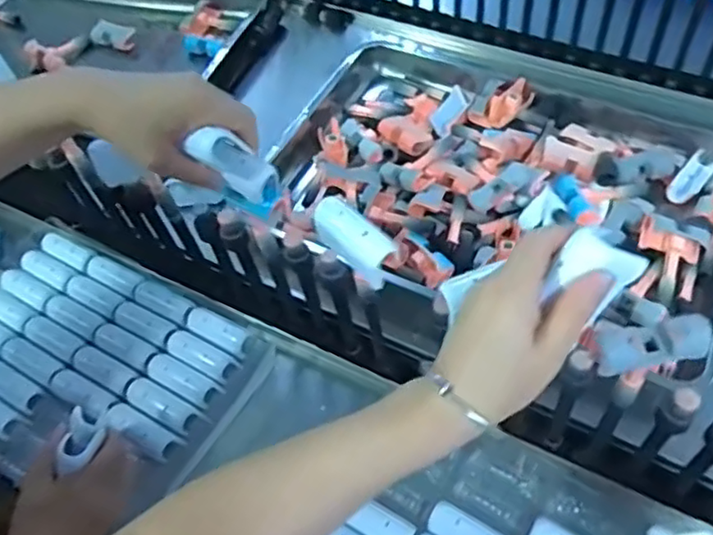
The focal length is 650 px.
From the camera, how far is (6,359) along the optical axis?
71.3 centimetres

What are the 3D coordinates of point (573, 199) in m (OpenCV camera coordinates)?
(0.263, -0.082, 0.775)

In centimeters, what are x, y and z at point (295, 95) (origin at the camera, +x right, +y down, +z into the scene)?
(-11.1, -31.8, 120.4)

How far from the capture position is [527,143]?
0.85 metres

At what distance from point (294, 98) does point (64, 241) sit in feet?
1.78

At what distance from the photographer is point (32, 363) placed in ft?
2.33

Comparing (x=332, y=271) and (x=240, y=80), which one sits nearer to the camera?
(x=332, y=271)

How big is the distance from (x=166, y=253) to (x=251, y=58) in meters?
0.44

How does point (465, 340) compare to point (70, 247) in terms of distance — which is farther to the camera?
point (70, 247)

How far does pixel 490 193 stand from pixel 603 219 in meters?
0.14

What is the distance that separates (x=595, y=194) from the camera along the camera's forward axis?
782mm

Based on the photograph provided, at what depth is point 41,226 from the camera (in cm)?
83.1

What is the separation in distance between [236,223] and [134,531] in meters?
0.31

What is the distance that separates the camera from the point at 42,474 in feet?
1.86

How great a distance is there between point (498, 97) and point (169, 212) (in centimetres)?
47.8

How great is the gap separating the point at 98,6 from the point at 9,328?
2.511 ft

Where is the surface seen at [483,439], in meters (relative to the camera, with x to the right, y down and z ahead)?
(0.123, 0.166, 0.621)

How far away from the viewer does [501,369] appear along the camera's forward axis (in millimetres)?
345

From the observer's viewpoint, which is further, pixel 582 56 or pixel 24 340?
pixel 582 56

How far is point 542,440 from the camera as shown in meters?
0.62

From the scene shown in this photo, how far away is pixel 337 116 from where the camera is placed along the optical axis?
3.015 ft

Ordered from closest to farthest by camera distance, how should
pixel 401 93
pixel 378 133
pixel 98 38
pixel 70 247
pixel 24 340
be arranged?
pixel 24 340
pixel 70 247
pixel 378 133
pixel 401 93
pixel 98 38

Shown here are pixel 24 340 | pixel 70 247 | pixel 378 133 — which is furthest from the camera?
pixel 378 133
